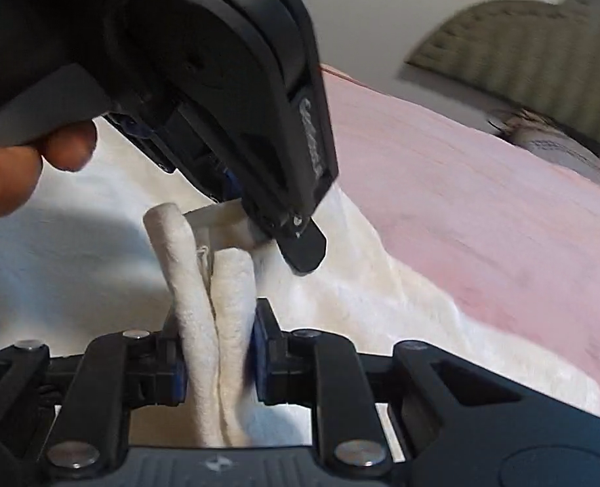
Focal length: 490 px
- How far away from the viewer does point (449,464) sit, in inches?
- I'd estimate 2.3 inches.
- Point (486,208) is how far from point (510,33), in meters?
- 1.120 meters or so.
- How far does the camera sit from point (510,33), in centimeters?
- 129.4 centimeters.
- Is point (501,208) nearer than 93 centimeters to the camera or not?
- yes
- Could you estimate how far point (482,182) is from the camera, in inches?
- Point (482,182) sits about 20.7 inches away.
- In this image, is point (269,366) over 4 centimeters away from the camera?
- yes
